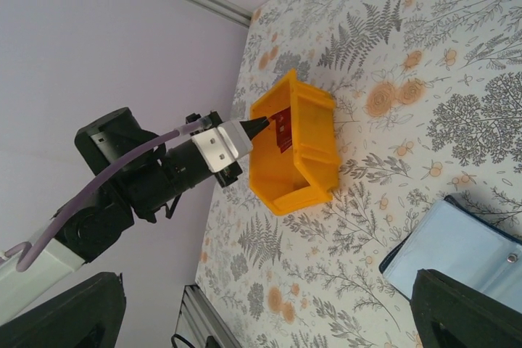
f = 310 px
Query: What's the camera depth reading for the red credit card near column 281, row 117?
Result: It's about 50.7 centimetres away.
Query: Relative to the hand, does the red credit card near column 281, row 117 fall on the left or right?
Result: I'm going with right.
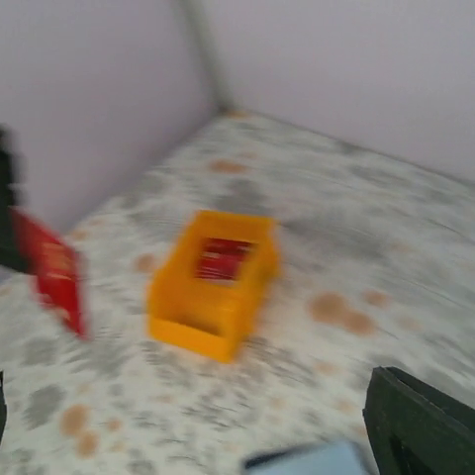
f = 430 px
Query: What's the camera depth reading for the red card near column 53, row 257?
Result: It's about 23.9 centimetres away.
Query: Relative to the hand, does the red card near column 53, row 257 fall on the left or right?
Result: I'm going with left.
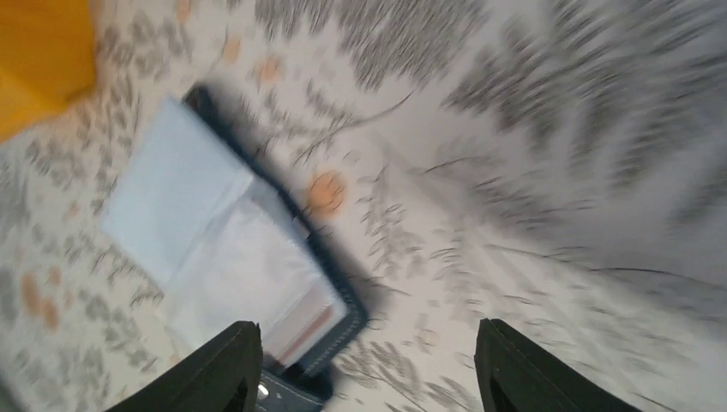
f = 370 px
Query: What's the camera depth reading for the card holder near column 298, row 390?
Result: It's about 15.8 centimetres away.
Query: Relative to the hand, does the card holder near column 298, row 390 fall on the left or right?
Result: I'm going with left.
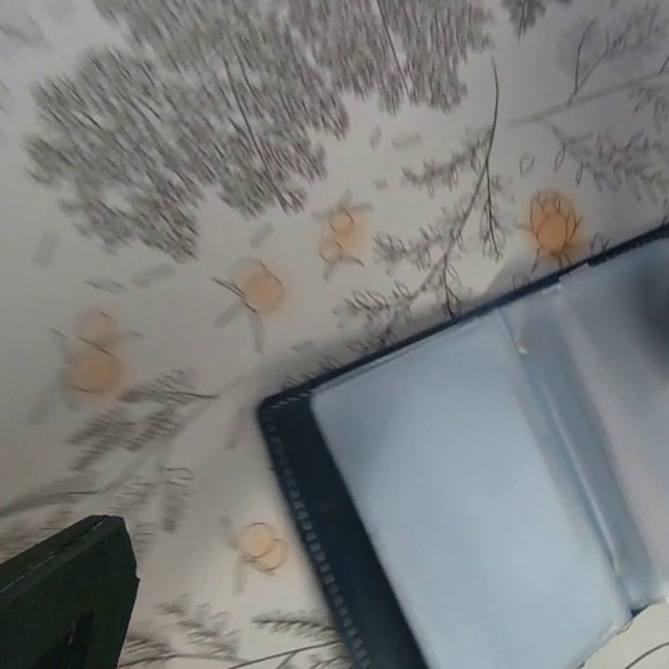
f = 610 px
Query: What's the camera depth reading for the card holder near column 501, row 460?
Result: It's about 17.6 centimetres away.
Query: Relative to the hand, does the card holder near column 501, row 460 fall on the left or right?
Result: I'm going with right.
